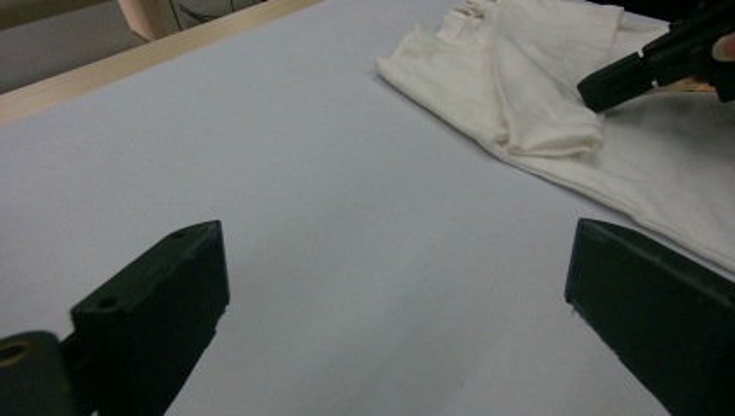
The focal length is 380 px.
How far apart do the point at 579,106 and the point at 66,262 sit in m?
0.351

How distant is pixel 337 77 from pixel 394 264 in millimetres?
195

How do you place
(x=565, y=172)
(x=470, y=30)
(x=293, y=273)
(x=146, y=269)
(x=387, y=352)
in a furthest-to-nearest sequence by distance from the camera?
(x=470, y=30), (x=565, y=172), (x=293, y=273), (x=387, y=352), (x=146, y=269)

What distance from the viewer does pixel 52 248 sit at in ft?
0.694

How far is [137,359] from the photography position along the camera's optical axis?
2.40 inches

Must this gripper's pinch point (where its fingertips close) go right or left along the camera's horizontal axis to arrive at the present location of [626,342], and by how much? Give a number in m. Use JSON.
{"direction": "right", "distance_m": 0.044}

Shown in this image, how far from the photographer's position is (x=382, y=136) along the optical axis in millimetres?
275

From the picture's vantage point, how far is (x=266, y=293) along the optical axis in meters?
0.193

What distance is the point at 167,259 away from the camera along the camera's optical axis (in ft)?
0.241

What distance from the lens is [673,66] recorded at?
23.0 centimetres

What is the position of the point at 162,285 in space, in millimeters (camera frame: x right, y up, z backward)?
(-37, -14, -67)

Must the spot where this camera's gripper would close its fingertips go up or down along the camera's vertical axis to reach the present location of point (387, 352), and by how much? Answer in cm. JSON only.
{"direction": "down", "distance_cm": 5.9}

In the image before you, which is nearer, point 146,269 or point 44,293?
point 146,269

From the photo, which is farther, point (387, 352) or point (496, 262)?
point (496, 262)

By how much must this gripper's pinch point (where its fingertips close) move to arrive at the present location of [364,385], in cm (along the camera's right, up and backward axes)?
(-1.1, -7.0, -5.1)

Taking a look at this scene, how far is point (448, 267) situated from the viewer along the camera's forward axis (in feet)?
0.666

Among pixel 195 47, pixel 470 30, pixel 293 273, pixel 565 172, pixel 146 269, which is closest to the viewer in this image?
pixel 146 269

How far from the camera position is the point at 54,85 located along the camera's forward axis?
0.358m

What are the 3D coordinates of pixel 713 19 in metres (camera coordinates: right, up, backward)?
(0.213, 0.116, -0.231)

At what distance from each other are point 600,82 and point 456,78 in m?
0.104

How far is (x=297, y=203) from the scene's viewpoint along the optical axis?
0.233 meters

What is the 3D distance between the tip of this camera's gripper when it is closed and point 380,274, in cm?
9.1

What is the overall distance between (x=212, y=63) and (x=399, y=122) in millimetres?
190

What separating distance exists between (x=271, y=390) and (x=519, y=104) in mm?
259

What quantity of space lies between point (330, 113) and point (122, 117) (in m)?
0.163

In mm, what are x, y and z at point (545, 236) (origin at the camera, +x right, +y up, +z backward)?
(102, -16, -216)

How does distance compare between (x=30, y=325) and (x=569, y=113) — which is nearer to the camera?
(x=30, y=325)
